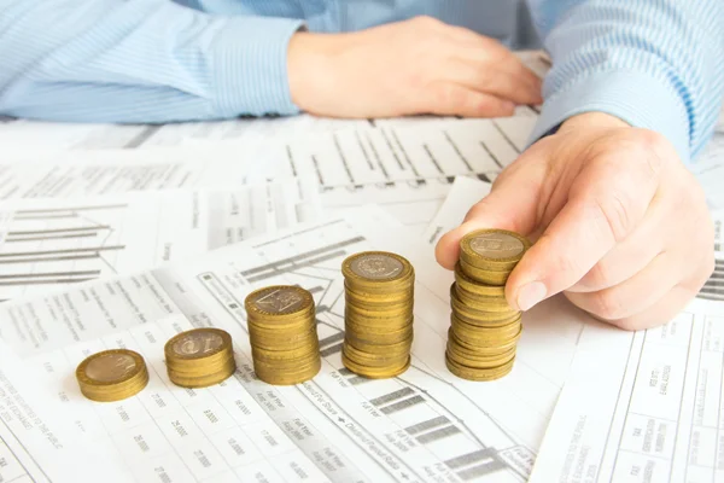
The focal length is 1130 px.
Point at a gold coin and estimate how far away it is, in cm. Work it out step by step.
Pixel: (482, 347)
Edge pixels: (448, 338), (513, 348)
Size in the image = √((513 − 448)² + (348 − 338)²) = 66 px
True size ≈ 2.2 cm
Distance = focal length × true size ÷ size in the image = 1130 × 2.2 ÷ 66 = 37.7 cm
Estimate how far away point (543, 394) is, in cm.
37.6
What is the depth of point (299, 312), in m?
0.383
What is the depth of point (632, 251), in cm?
38.8
